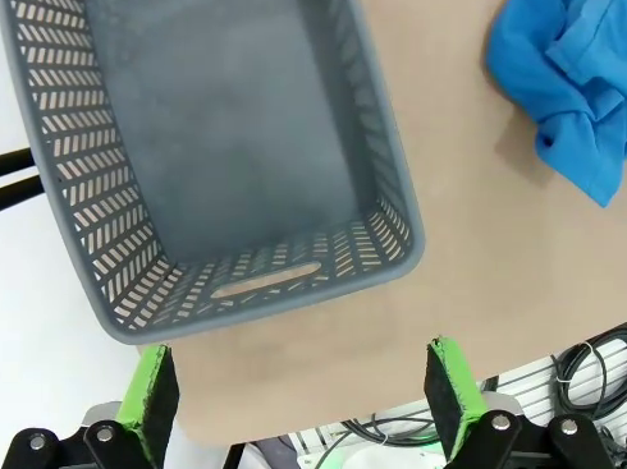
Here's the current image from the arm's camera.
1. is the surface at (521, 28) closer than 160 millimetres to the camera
no
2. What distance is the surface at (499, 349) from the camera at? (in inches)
~17.1 inches
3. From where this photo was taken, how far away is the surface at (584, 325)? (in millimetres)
~426 millimetres
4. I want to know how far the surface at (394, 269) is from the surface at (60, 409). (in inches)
~22.9 inches
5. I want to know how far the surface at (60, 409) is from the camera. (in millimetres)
~587 millimetres
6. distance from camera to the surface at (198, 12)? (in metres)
~0.346 metres
